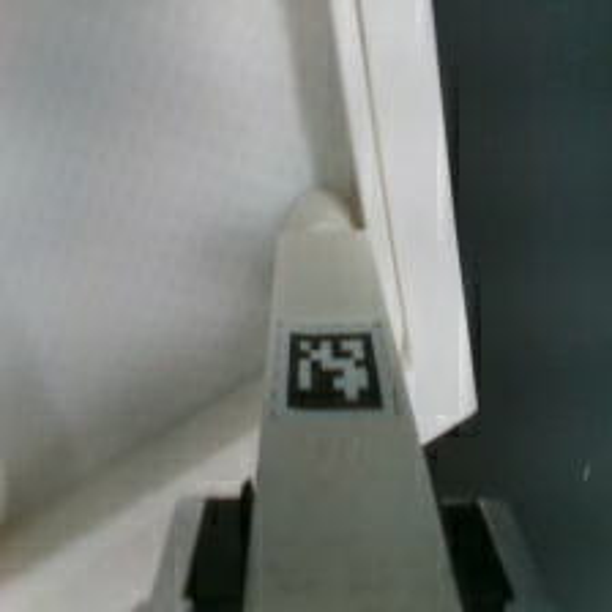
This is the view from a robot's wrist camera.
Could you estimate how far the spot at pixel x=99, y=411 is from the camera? That's 18.7 cm.
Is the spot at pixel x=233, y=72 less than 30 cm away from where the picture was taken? Yes.
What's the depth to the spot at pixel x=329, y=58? 16.2 cm, roughly.
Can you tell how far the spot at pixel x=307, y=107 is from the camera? Maybe 16.5 cm.
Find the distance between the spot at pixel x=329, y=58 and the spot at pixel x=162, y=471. I get 11.3 cm.
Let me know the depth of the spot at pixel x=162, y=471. The spot at pixel x=162, y=471 sits about 17.6 cm away.
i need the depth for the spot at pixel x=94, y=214 That's 17.0 cm.
